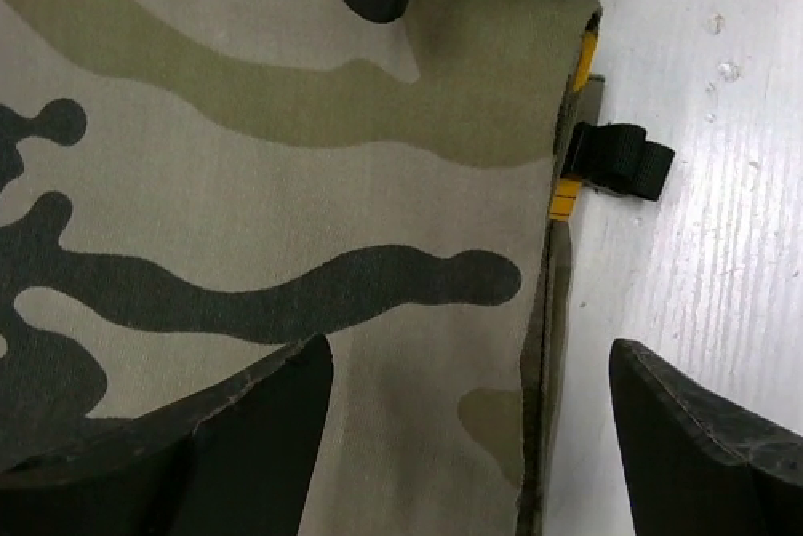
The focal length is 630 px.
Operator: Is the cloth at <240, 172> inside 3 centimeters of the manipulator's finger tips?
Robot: no
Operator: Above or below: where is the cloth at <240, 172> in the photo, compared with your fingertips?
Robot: above
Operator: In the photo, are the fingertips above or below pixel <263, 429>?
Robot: above
